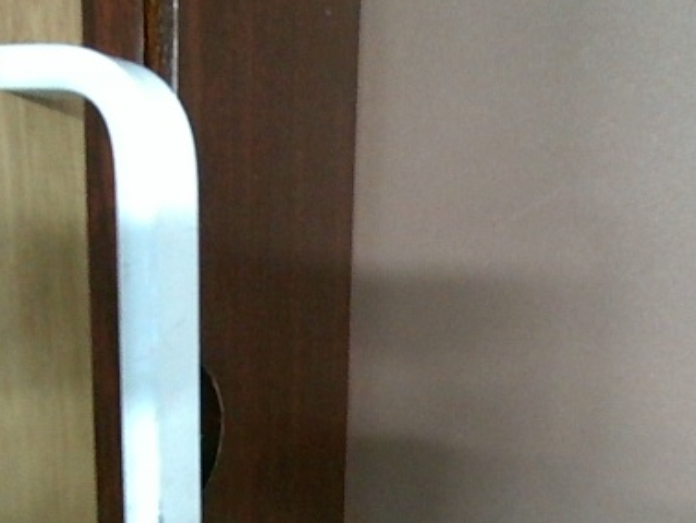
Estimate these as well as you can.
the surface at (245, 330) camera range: 19.9 cm
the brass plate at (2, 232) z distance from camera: 13.0 cm
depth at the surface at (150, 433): 12.2 cm
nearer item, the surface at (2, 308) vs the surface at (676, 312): the surface at (2, 308)
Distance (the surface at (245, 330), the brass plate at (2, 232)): 8.0 cm
